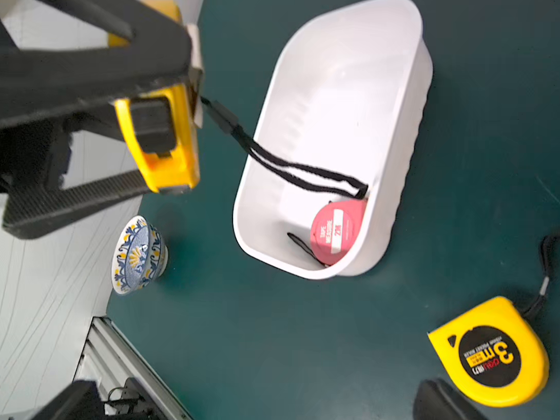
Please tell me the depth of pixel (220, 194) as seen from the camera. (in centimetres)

50.9

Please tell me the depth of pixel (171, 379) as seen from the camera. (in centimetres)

46.5

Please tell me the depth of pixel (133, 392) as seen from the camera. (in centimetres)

48.6

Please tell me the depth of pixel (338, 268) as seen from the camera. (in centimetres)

27.8

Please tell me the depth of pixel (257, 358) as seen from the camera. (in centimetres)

38.3

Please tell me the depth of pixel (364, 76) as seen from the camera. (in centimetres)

39.6

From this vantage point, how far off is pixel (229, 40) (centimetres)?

62.1

